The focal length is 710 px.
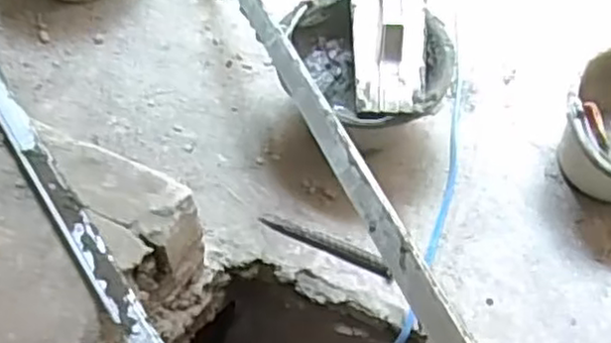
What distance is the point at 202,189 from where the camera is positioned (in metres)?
1.091

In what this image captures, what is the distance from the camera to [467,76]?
122.9cm

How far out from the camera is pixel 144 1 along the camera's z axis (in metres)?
1.315

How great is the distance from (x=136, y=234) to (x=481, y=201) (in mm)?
572

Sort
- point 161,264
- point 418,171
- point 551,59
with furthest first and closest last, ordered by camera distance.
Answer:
point 551,59
point 418,171
point 161,264

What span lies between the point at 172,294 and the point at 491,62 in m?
0.708

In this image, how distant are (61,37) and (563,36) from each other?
89.3 centimetres

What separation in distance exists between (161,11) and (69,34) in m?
0.161

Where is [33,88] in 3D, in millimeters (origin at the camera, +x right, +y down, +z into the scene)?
(-436, -132, 1172)

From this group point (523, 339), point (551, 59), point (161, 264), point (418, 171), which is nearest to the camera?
point (161, 264)

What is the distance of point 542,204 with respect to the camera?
3.645ft

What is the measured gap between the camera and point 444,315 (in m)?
0.565

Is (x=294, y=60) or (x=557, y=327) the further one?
(x=557, y=327)

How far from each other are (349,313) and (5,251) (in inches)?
19.13

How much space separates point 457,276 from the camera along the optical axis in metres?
1.047

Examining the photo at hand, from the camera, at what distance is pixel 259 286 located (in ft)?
3.743

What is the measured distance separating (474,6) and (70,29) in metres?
0.720

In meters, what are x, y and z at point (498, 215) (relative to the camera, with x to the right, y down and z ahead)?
(0.301, 0.069, 1.097)

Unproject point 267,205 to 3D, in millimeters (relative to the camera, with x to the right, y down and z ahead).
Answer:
(-58, 52, 1082)

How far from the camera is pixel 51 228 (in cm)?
76.4

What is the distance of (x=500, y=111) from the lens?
119.8cm

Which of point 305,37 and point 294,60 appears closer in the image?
point 294,60
